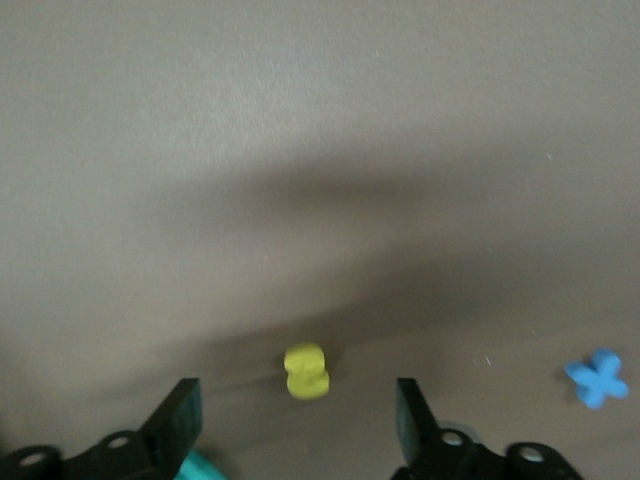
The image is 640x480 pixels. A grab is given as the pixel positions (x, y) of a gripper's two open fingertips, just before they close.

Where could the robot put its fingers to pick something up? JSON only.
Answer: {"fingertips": [[267, 378], [347, 360]]}

